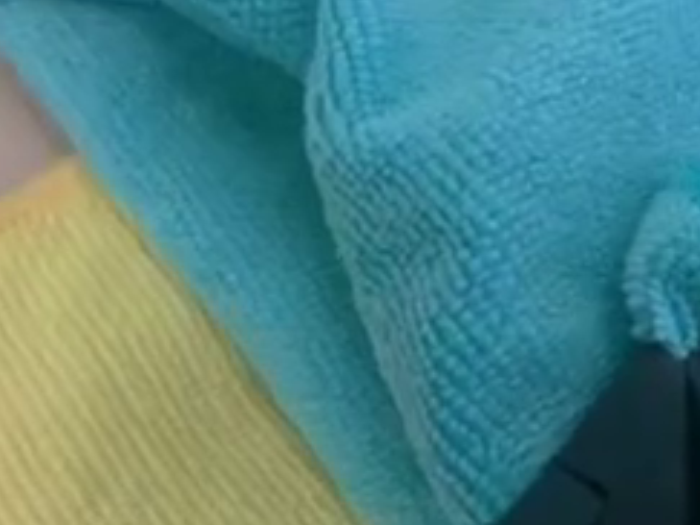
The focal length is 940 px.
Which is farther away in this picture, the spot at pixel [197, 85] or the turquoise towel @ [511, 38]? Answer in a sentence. Out of the spot at pixel [197, 85] and the turquoise towel @ [511, 38], the one further from the camera is the spot at pixel [197, 85].
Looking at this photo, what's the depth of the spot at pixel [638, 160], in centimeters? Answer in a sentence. The spot at pixel [638, 160] appears at a camera distance of 12.1 cm.
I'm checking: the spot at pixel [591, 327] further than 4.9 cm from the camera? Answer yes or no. yes
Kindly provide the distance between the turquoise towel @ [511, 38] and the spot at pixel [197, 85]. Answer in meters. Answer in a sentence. The real-world distance between the turquoise towel @ [511, 38] and the spot at pixel [197, 85] is approximately 0.054 m.
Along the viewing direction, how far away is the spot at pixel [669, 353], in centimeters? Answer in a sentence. The spot at pixel [669, 353] lies at roughly 9.9 cm from the camera.
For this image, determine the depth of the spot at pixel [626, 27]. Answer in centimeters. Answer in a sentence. The z-distance from the camera to the spot at pixel [626, 27] is 12.3 cm.
